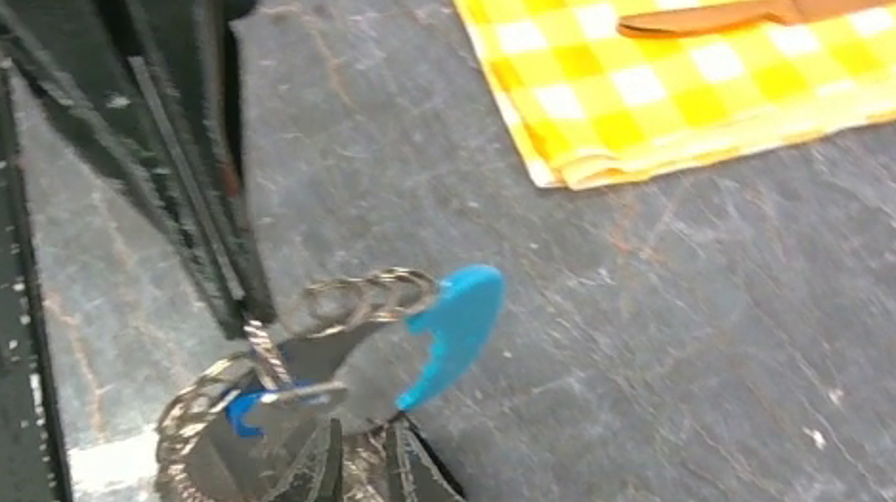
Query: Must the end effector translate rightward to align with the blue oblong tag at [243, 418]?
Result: No
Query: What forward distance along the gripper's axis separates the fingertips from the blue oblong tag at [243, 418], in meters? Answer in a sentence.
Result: Depth-wise, along the approach, the blue oblong tag at [243, 418] lies in front of the fingers by 0.021 m.
